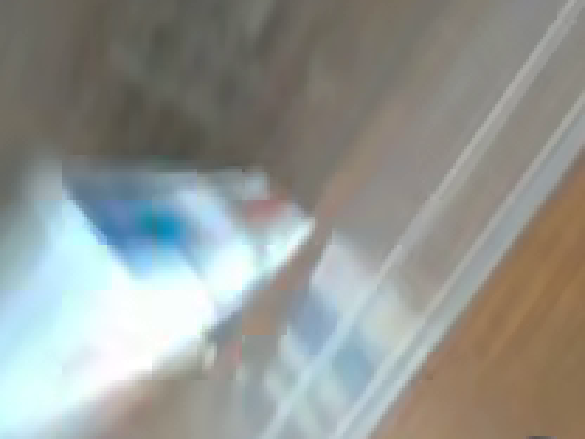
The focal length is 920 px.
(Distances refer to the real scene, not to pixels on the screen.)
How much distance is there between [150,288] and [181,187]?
33mm

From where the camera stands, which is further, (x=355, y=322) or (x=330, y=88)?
(x=355, y=322)

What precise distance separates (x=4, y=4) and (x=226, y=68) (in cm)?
6.4

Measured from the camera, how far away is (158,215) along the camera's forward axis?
26.5 centimetres

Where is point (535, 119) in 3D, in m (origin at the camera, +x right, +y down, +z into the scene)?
(0.068, -0.028, 0.259)

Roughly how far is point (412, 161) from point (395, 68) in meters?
0.027

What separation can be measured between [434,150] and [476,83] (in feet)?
0.073

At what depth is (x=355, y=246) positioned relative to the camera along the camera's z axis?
0.884 feet

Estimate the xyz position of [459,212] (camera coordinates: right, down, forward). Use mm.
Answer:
(48, -2, 266)

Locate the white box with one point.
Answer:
[68, 302]

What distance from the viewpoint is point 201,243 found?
267 millimetres

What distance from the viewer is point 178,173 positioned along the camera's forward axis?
26.1 centimetres

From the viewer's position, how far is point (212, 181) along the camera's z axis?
0.262 metres

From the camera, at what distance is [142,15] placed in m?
0.246

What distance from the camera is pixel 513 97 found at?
257mm

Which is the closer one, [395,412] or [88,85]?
[88,85]

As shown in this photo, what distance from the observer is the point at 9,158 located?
0.259m
